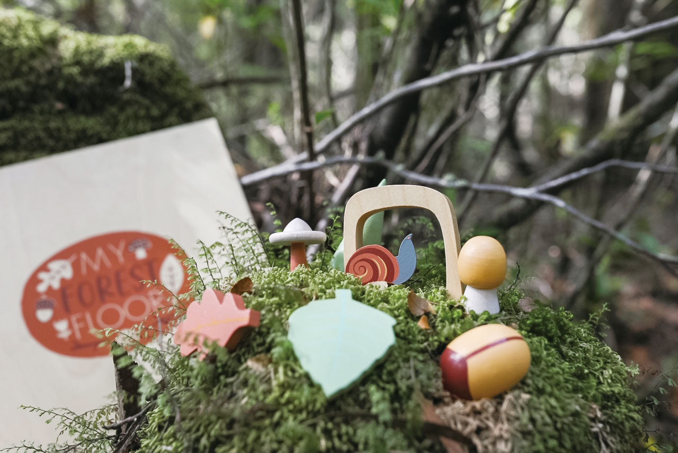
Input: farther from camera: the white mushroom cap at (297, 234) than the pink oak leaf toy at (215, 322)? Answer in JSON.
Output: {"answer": true}
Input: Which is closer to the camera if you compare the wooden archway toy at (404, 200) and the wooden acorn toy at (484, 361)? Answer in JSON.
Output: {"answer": "wooden acorn toy"}
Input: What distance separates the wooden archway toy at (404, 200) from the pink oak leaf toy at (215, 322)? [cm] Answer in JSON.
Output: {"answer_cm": 13.9}
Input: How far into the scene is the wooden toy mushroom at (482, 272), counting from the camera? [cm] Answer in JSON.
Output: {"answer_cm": 30.1}
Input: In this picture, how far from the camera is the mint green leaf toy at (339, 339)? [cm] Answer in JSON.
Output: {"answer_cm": 26.3}
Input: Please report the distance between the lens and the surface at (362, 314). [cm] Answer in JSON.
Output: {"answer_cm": 27.6}
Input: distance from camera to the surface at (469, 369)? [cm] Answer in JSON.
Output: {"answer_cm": 26.3}
